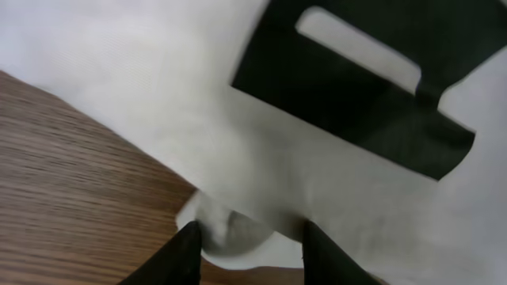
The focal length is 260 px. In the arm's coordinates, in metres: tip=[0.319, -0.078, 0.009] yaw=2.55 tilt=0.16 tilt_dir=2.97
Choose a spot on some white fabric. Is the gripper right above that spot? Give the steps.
White fabric: pixel (135, 58)
Where the gripper would land: (245, 204)
Gap right in the image ≈ -0.037 m
Gap up in the image ≈ 0.061 m
Image right, in the arm's axes = (cos(yaw), sin(yaw)) = (cos(2.55), sin(2.55)) = (-0.830, 0.558)
Image up, in the arm's axes = (-sin(yaw), cos(yaw)) = (-0.558, -0.830)
Move = gap right × image right + gap up × image up = -0.037 × (-0.830, 0.558) + 0.061 × (-0.558, -0.830) = (-0.003, -0.071) m
Goal = tip + move = (0.319, -0.078) + (-0.003, -0.071) = (0.316, -0.149) m
Distance to move = √((-0.003)² + (-0.071)²) = 0.071 m
Lined up (within 0.02 m)? 0.071 ≥ 0.02, so no
